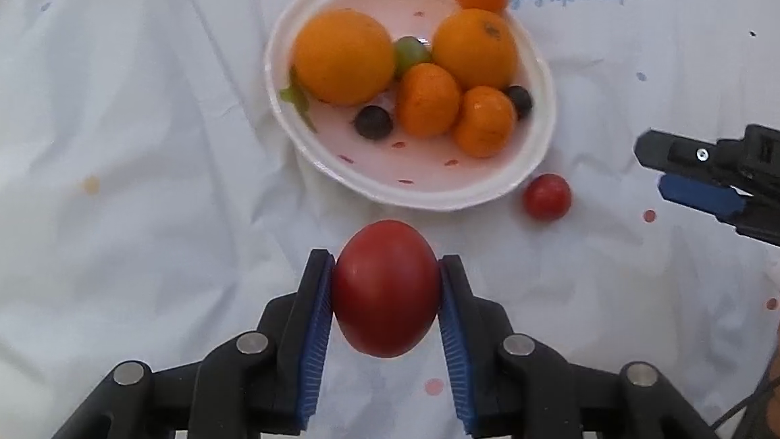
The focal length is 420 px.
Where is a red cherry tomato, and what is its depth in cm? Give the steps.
Pixel: (548, 198)
Edge pixels: (547, 173), (547, 221)
Size in the image = 221 - 173 = 48 px
True size ≈ 3.0 cm
Depth = focal length * true size / size in the image = 420 * 3.0 / 48 = 26.2 cm
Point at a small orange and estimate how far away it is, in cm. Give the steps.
Pixel: (427, 97)
Edge pixels: (424, 137), (433, 64)
Size in the image = sqrt((433 - 424)^2 + (137 - 64)^2) = 74 px
True size ≈ 4.5 cm
Depth = focal length * true size / size in the image = 420 * 4.5 / 74 = 25.5 cm
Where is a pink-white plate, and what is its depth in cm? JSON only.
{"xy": [398, 170], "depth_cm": 25.6}
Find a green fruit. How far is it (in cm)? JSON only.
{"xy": [412, 51], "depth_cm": 27.0}
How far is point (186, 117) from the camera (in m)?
0.232
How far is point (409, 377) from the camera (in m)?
0.205
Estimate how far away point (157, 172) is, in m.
0.211
